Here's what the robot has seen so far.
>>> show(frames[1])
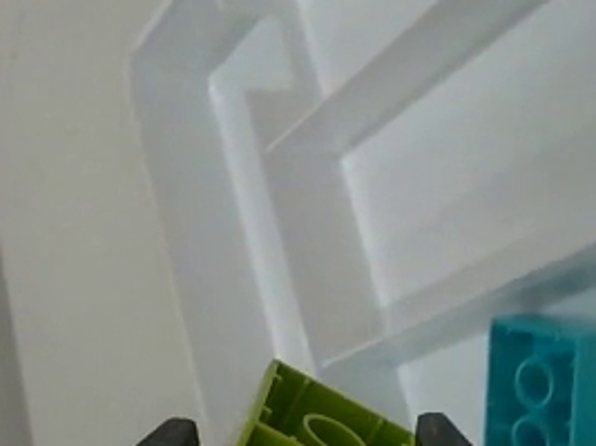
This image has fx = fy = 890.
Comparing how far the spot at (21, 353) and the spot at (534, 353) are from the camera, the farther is the spot at (21, 353).
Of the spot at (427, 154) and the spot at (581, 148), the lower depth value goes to the spot at (581, 148).
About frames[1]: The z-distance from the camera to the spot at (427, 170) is thirty centimetres.
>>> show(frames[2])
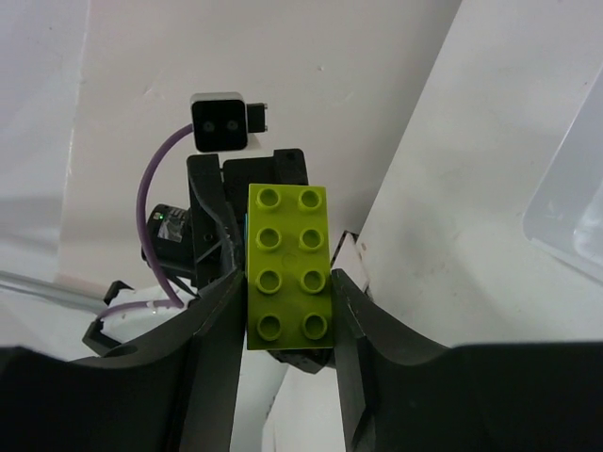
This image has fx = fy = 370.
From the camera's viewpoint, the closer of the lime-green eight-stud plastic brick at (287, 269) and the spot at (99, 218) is the lime-green eight-stud plastic brick at (287, 269).
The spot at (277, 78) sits sixty-six centimetres from the camera.
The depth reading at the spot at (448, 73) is fifty-three centimetres.
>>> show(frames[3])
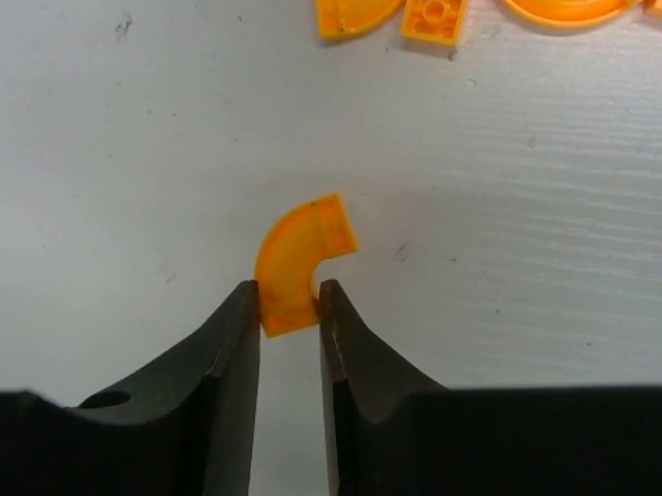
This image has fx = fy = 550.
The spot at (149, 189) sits nineteen centimetres from the camera.
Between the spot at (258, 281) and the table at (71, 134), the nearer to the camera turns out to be the spot at (258, 281).
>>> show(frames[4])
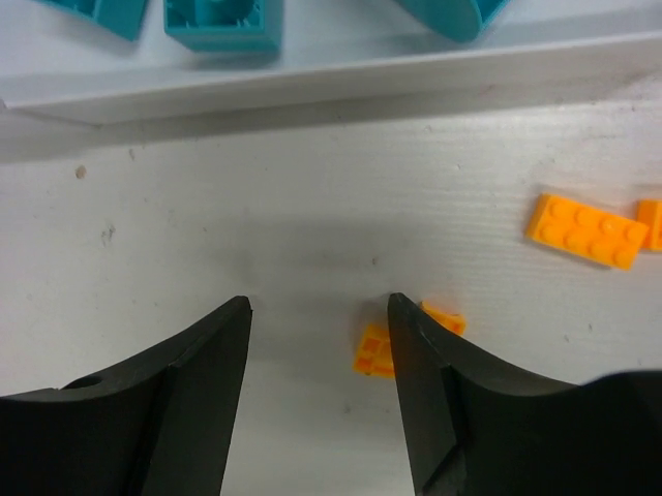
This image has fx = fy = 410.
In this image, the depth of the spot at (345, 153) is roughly fourteen centimetres.
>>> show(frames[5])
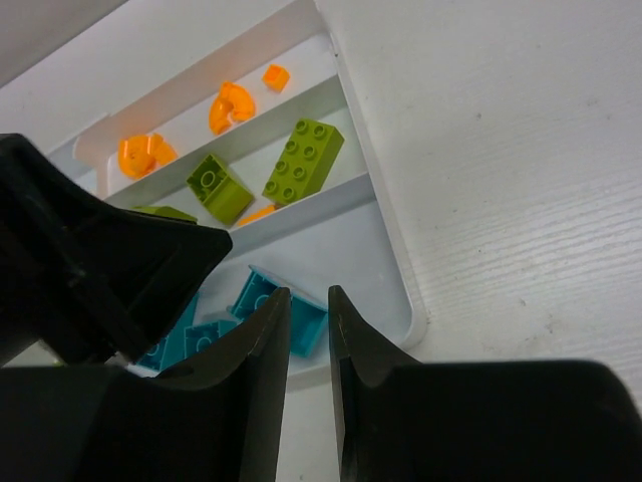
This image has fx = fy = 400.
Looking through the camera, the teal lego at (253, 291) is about twenty-four centimetres away.
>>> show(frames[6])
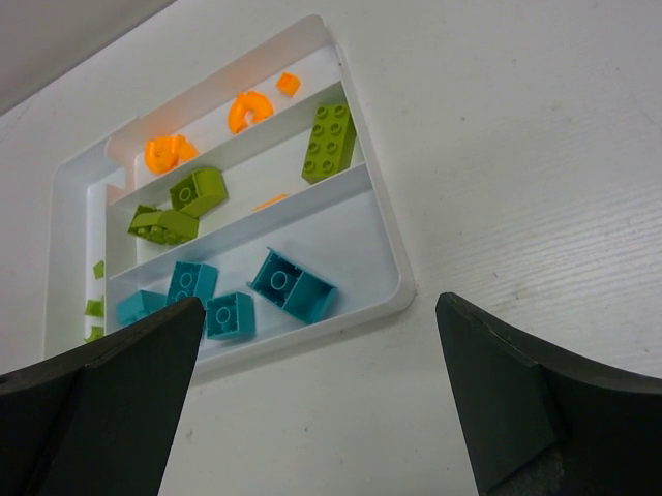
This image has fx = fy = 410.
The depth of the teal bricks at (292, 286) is twenty-nine centimetres.
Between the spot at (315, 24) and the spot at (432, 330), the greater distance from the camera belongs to the spot at (315, 24).
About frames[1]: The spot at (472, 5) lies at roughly twenty-five centimetres from the camera.
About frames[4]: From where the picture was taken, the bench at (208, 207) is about sixteen centimetres away.
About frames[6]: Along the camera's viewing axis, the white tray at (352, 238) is thirty-one centimetres out.
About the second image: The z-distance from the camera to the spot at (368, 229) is sixty-seven centimetres.
